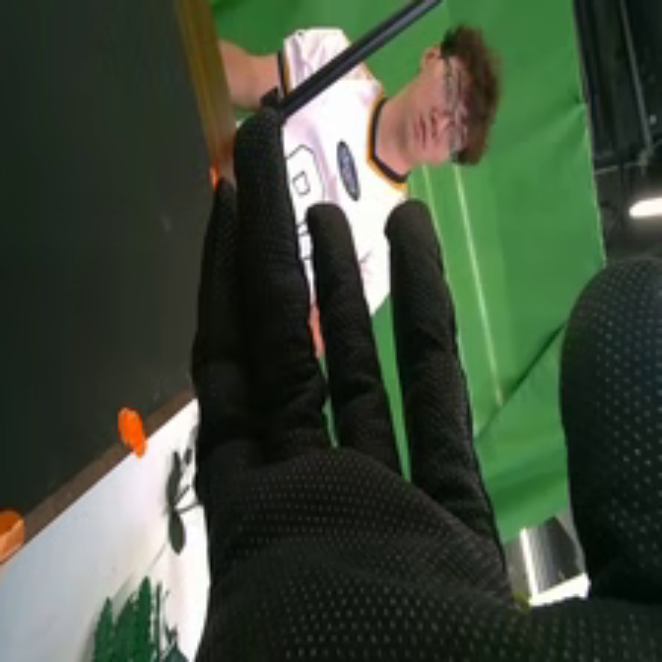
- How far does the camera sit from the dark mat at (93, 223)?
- Roughly 0.205 meters
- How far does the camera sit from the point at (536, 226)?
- Roughly 1.314 meters
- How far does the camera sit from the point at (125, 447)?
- Roughly 0.196 meters
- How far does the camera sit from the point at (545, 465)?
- Roughly 1.343 meters
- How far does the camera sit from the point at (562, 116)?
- Roughly 1.226 meters
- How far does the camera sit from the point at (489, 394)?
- Roughly 1.376 meters
